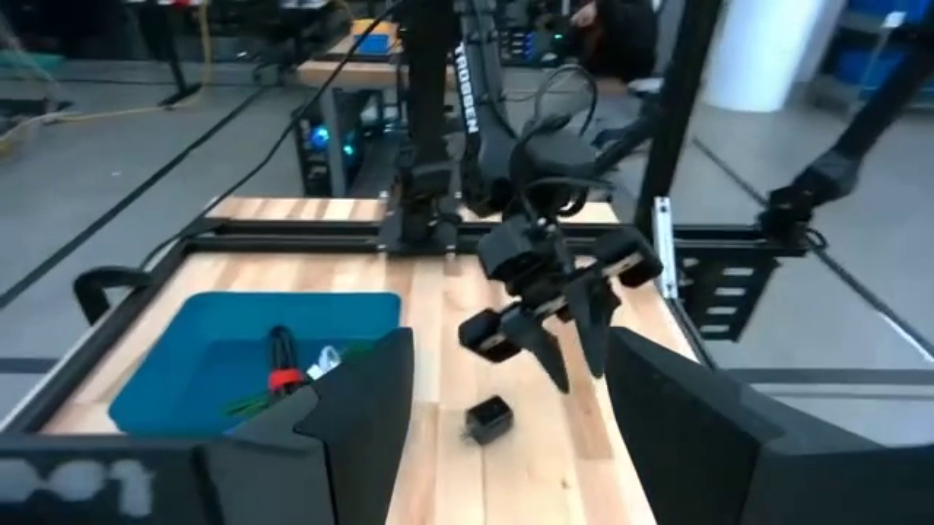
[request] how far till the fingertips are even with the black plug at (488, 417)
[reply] about 29.3 centimetres
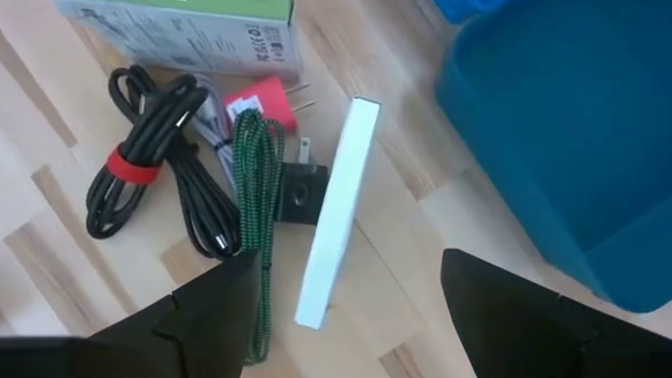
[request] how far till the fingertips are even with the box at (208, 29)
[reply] about 11.7 centimetres
